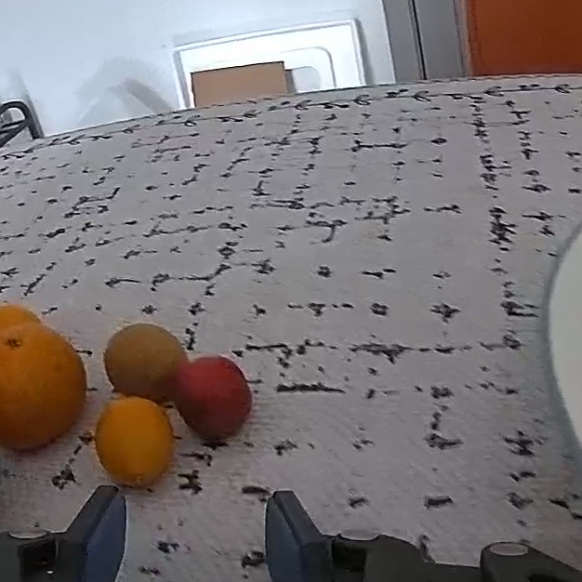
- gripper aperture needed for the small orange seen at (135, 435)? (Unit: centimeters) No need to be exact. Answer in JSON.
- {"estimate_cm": 2}
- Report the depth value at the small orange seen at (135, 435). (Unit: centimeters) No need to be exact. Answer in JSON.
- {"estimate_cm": 19}
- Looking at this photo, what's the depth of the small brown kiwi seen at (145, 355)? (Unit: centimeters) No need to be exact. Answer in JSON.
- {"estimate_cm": 22}
